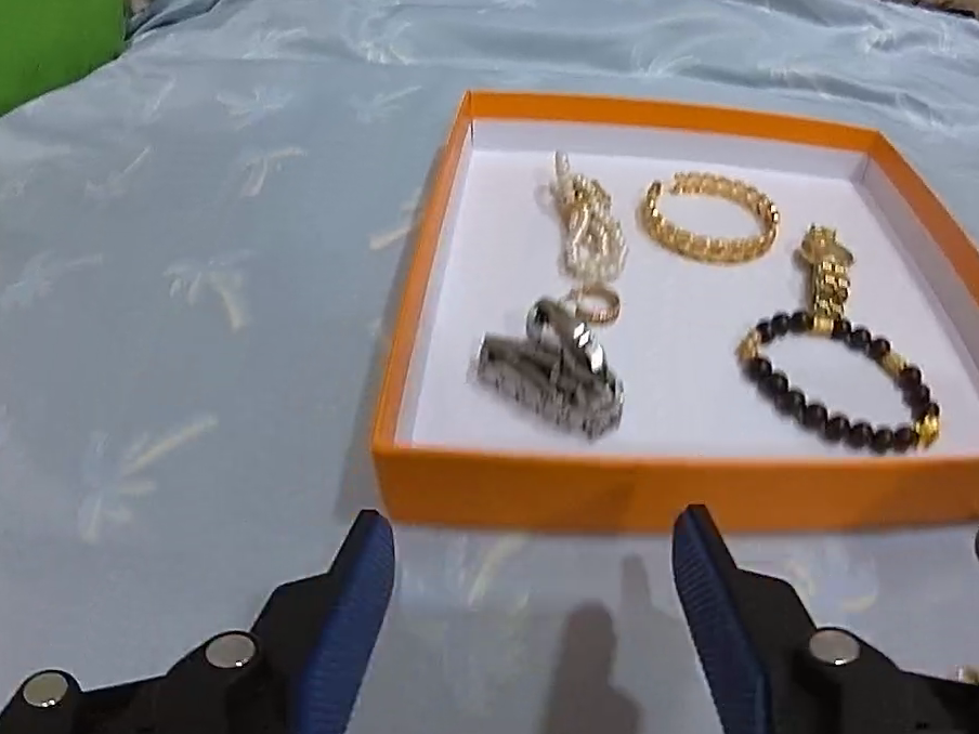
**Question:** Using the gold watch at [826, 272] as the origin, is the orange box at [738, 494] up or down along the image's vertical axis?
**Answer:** down

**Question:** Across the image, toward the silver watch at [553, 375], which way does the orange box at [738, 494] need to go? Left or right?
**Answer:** left

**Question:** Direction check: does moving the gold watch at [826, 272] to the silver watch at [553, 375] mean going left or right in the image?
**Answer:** left

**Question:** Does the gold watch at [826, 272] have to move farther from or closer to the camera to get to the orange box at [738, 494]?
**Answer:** closer

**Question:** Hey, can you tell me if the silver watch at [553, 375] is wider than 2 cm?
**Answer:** yep

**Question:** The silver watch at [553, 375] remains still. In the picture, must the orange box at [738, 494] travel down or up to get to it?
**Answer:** up

